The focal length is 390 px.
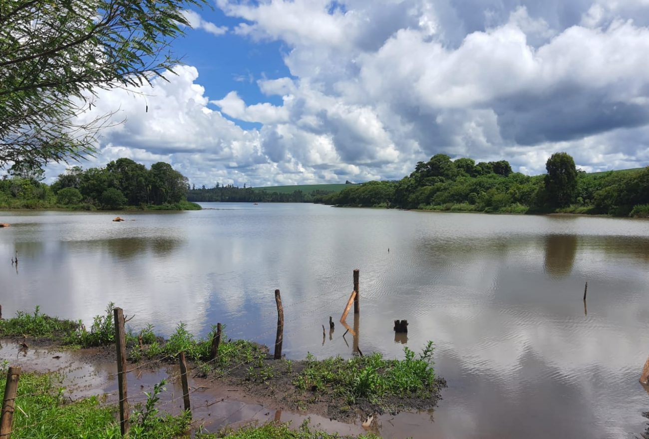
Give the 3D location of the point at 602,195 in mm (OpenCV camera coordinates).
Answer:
(51582, -4449, 72250)

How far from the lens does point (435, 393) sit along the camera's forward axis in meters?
8.77

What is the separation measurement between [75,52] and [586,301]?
20.2 metres

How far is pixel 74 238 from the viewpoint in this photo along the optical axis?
1585 inches

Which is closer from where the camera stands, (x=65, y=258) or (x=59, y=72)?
(x=59, y=72)

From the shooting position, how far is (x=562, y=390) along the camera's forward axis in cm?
944

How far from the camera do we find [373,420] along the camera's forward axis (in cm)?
753

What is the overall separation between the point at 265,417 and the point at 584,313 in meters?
14.3

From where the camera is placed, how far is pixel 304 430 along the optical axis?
690cm

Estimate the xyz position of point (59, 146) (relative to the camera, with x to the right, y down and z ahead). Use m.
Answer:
(-4.09, -1.13, 6.01)

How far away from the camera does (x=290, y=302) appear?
1688cm

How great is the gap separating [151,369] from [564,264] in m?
26.1

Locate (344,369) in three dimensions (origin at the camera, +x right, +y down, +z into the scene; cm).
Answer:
(47, 357, 927)

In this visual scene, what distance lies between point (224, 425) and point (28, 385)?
4188mm

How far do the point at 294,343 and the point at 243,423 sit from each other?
16.3ft

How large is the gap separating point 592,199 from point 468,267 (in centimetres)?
6764

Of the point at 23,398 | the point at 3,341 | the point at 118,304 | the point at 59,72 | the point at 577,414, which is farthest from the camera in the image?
the point at 118,304

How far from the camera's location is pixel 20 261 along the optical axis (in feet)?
86.6

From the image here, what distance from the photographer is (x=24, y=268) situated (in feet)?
79.1

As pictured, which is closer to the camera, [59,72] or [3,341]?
[59,72]

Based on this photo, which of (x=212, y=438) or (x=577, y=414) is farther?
(x=577, y=414)

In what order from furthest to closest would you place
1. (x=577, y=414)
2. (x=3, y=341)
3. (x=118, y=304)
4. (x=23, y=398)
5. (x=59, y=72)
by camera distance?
1. (x=118, y=304)
2. (x=3, y=341)
3. (x=577, y=414)
4. (x=23, y=398)
5. (x=59, y=72)

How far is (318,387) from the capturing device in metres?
8.40
